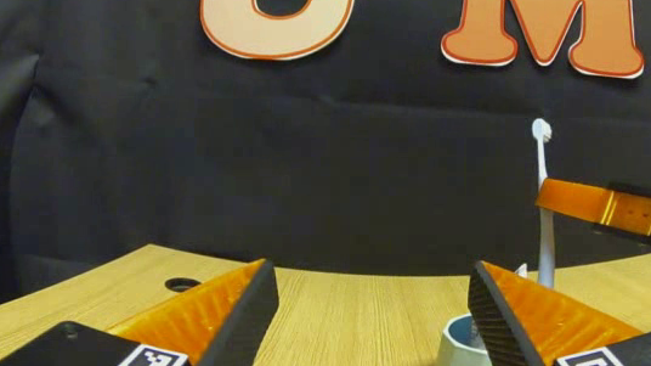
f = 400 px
From the viewpoint of this photo, the spot at pixel (72, 172) is 24.7 inches away.
From the viewpoint of this photo, the spot at pixel (328, 113) is 23.8 inches away.
From the viewpoint of this photo, the spot at pixel (513, 175) is 22.8 inches away.
From the viewpoint of this photo, the spot at pixel (261, 245) is 26.0 inches away.
